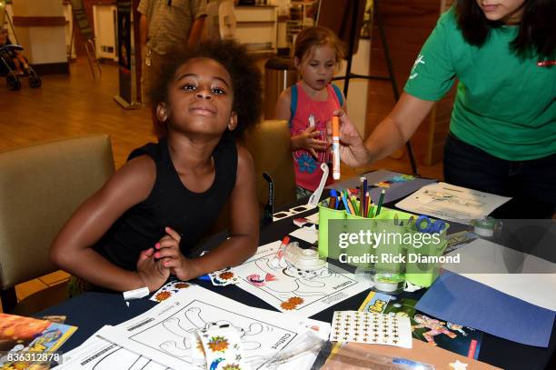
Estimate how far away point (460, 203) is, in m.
1.55
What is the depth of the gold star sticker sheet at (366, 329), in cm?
89.6
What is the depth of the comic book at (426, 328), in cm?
90.8
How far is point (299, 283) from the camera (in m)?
1.06
